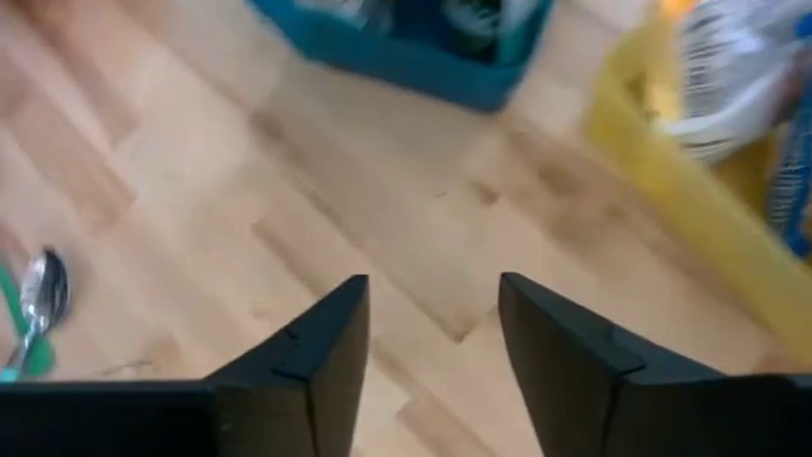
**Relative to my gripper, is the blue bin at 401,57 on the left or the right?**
left

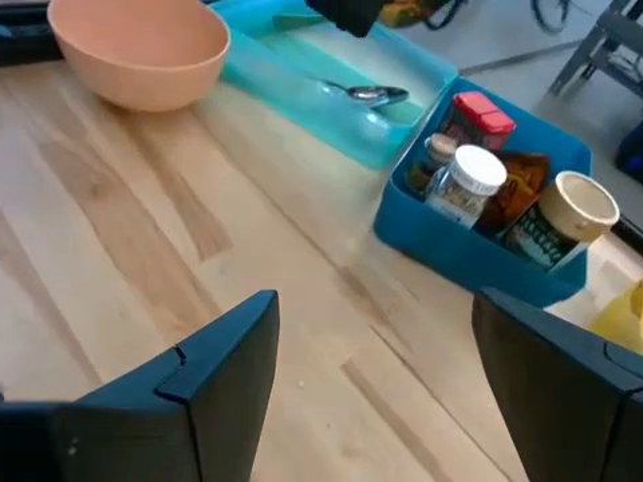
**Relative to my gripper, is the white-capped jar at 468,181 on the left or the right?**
right

